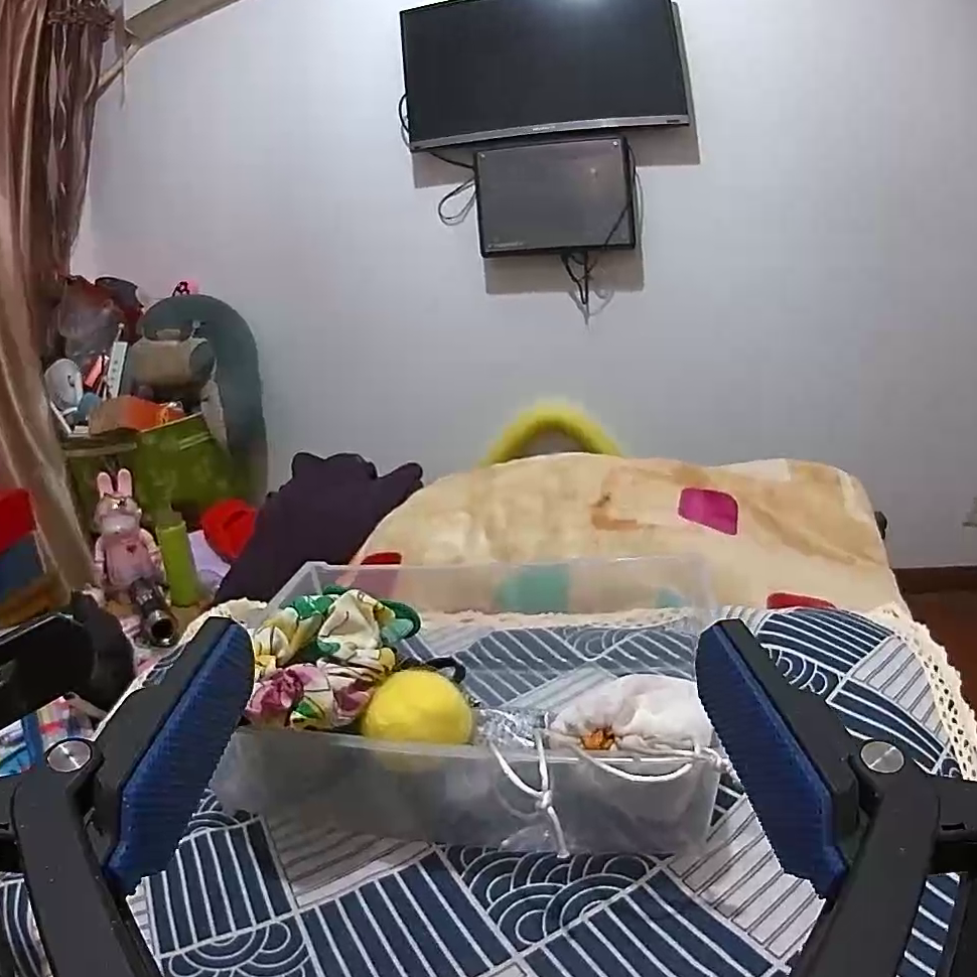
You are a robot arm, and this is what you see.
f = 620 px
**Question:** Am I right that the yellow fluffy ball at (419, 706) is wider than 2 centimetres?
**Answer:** Yes.

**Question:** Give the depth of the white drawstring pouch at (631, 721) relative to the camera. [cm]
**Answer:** 21.6

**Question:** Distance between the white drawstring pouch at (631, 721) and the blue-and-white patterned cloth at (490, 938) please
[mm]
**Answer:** 109

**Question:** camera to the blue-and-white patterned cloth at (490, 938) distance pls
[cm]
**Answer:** 19.8

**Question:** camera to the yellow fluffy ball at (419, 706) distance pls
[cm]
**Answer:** 24.5

